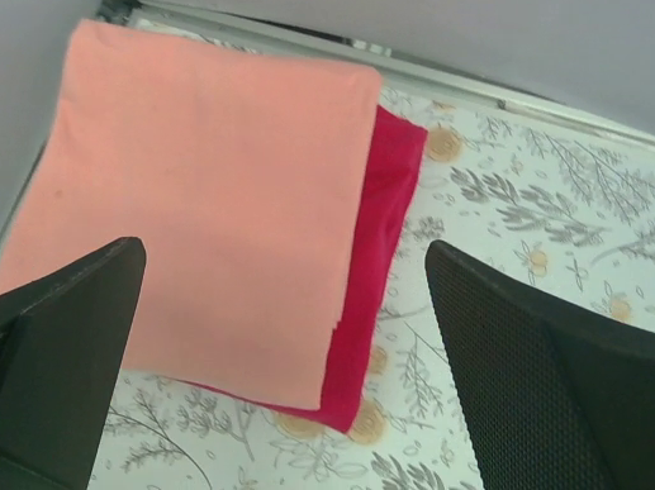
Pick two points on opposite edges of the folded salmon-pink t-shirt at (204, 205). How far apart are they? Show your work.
Physical size ≈ 24.9 cm
Endpoints: (42, 158), (391, 260)
Size in pixels = √((391 − 42)² + (260 − 158)²) = 364 px
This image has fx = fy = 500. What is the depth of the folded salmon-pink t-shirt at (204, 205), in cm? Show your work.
Distance from the camera = focal length × physical size ÷ size in pixels = 500 × 24.9 ÷ 364 = 34.2 cm
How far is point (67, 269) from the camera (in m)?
0.115
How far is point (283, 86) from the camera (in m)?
0.325
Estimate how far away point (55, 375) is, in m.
0.095
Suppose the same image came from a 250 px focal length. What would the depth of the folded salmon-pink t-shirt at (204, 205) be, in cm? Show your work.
Distance from the camera = focal length × physical size ÷ size in pixels = 250 × 24.9 ÷ 364 = 17.1 cm
